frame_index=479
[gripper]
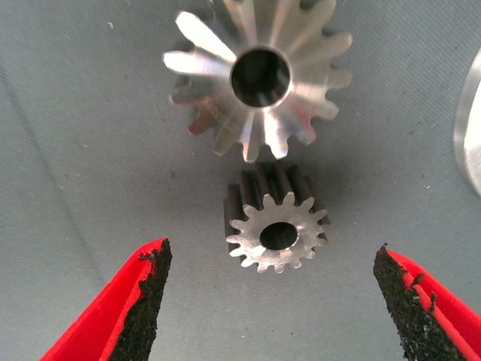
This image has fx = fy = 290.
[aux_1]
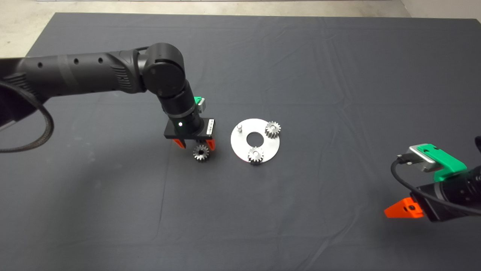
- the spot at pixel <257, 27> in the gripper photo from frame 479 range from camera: 3 inches
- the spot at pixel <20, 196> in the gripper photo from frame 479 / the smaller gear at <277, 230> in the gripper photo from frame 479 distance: 4 inches
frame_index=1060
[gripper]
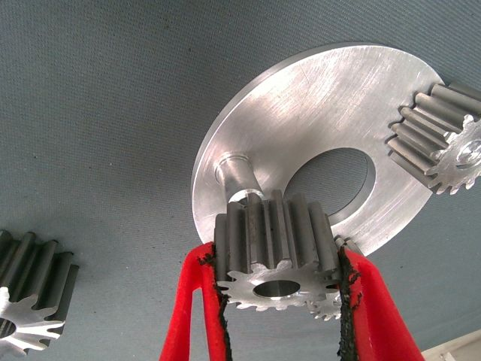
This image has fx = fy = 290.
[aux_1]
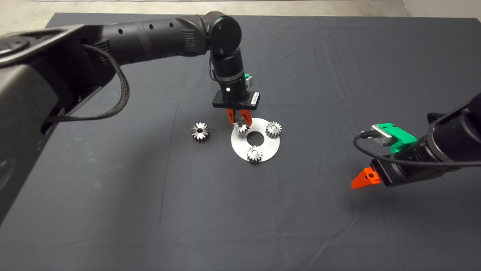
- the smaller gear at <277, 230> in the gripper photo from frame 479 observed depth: 5 inches
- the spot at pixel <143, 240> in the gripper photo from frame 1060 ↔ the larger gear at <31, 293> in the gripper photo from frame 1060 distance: 2 inches
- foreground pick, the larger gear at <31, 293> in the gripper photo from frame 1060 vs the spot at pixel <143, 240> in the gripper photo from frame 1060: the larger gear at <31, 293> in the gripper photo from frame 1060
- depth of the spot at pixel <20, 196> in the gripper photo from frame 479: 5 inches
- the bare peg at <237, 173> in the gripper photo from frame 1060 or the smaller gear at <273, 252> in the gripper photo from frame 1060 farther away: the bare peg
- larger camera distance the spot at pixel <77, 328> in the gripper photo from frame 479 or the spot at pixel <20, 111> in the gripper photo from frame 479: the spot at pixel <20, 111> in the gripper photo from frame 479
